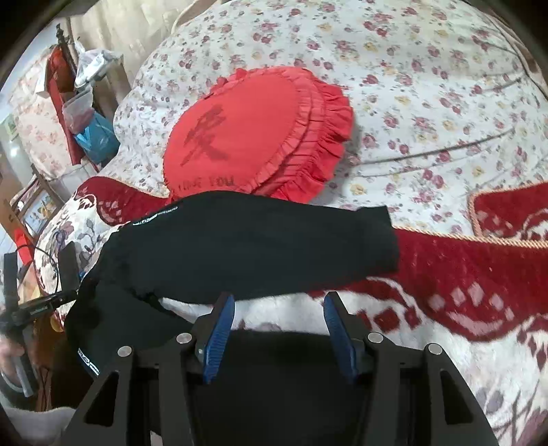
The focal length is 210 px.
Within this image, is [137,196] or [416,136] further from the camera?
[137,196]

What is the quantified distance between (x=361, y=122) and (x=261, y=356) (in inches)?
15.51

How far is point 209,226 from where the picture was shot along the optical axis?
0.295 metres

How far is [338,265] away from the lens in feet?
0.709

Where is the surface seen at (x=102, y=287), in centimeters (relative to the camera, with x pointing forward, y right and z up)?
(23.6, -26.2, -6.7)

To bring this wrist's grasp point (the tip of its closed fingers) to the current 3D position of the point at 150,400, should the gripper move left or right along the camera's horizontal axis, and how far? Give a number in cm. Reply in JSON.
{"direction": "left", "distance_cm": 4.8}

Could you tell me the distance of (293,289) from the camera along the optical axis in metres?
0.213

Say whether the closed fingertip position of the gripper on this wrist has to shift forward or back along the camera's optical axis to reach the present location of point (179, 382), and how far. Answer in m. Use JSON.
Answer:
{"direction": "back", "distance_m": 0.076}

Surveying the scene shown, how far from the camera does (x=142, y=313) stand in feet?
0.643

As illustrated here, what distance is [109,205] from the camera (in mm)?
471

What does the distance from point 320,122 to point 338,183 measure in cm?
13.3

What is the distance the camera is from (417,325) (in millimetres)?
153

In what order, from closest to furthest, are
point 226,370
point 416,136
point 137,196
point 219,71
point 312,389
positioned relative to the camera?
point 312,389, point 226,370, point 416,136, point 219,71, point 137,196

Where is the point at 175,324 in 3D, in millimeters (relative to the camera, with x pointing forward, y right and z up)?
(184, -101, -81)

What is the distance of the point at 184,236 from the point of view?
29.5 cm

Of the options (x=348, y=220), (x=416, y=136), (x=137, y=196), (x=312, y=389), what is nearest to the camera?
(x=312, y=389)

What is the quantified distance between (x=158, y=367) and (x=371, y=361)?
8.1 cm

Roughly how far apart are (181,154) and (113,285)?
0.270 metres

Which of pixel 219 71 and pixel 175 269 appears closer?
pixel 175 269

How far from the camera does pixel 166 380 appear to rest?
0.172ft

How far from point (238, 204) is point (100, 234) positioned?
0.461 m

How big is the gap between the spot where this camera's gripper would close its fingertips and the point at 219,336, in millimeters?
51

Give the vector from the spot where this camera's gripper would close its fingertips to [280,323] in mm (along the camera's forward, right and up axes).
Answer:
(62, 4, -39)

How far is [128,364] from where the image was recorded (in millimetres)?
55

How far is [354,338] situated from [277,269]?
0.511 ft

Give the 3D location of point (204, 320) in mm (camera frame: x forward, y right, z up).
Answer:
(89, -33, -36)

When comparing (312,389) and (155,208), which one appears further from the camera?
(155,208)
